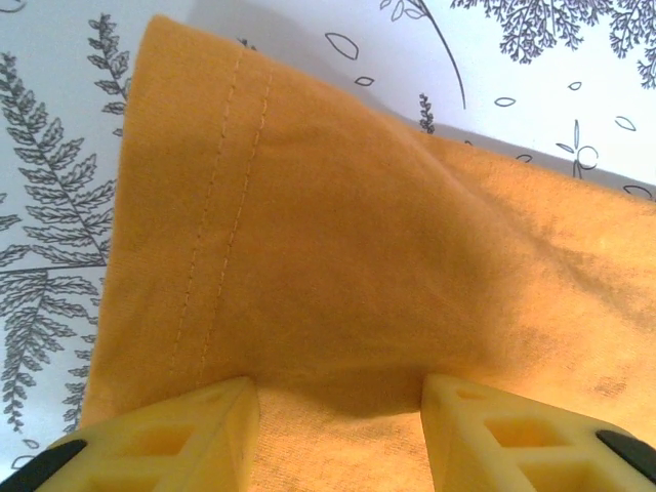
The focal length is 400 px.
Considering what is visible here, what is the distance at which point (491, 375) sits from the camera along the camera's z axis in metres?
0.105

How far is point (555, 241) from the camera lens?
0.105 metres

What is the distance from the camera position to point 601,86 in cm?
10.7

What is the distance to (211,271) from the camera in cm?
8.5

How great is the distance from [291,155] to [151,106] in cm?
2.9

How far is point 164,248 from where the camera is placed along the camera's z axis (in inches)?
3.27

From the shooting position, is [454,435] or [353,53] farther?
[353,53]

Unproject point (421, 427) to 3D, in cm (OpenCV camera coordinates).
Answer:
(2.4, 4.7, 10.4)

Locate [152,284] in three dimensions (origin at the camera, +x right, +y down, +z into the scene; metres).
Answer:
(-0.038, 0.008, 0.083)

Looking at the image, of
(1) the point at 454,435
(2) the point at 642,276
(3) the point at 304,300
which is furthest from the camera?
(2) the point at 642,276

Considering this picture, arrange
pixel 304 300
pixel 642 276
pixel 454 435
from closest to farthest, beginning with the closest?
pixel 454 435 < pixel 304 300 < pixel 642 276

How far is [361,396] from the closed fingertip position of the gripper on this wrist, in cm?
0.8

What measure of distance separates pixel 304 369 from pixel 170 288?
0.117 ft

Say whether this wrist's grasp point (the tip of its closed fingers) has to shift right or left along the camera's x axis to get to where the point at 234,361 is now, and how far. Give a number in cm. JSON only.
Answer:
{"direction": "left", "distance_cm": 2.4}

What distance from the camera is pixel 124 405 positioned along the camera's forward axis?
0.086 m

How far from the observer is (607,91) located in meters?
0.107

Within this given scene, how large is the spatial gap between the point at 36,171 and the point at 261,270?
0.050 m

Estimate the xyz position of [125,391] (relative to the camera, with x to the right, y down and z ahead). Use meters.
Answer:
(-0.044, 0.031, 0.085)

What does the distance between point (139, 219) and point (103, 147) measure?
18 millimetres

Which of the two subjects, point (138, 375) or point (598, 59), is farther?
point (598, 59)

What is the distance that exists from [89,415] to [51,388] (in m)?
0.011

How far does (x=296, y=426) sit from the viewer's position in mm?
97

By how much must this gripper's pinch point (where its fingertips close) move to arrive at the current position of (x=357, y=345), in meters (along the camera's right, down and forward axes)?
(0.004, -0.011, 0.001)

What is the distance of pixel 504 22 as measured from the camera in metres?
0.099

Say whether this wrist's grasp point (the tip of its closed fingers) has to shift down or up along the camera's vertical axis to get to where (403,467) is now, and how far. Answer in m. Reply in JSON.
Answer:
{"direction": "down", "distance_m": 0.024}

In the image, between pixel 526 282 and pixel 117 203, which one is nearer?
pixel 117 203
